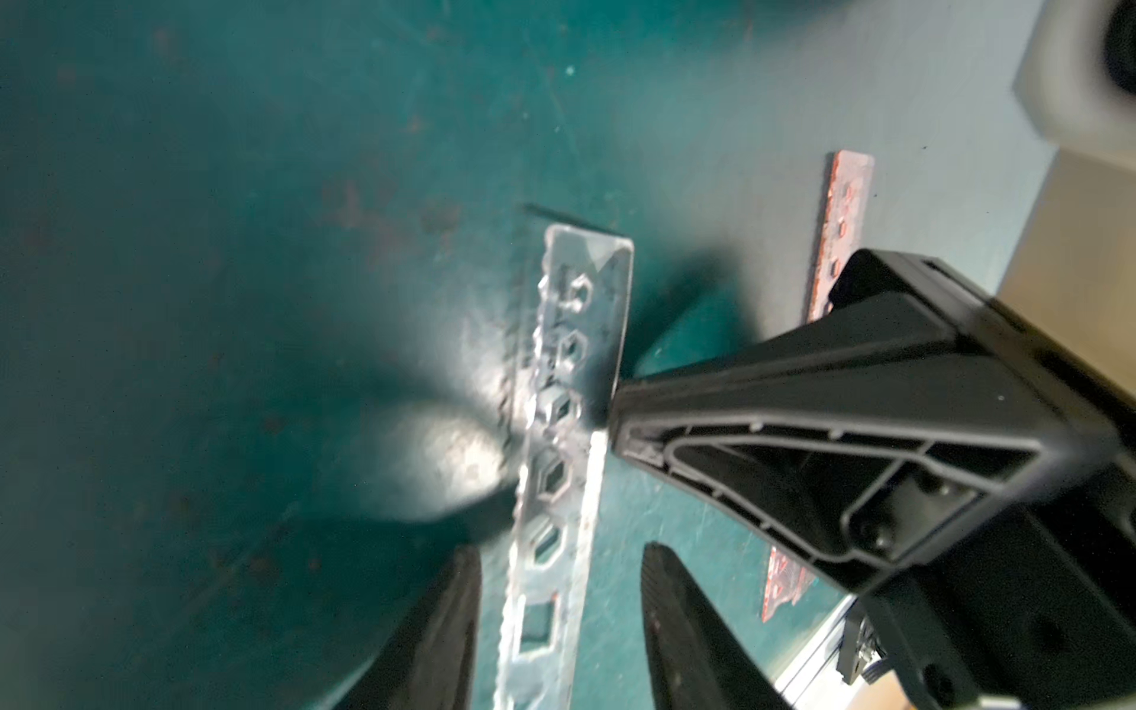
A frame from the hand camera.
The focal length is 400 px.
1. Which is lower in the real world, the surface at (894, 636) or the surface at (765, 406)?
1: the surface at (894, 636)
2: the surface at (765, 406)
2
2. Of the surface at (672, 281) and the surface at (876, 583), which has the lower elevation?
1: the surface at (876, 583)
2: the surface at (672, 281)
2
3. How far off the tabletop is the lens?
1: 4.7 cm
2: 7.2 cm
2
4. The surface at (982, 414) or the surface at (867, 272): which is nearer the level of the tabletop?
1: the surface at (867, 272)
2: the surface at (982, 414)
1
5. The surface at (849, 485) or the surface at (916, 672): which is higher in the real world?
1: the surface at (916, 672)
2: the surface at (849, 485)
1
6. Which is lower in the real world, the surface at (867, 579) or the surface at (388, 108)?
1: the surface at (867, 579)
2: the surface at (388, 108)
2
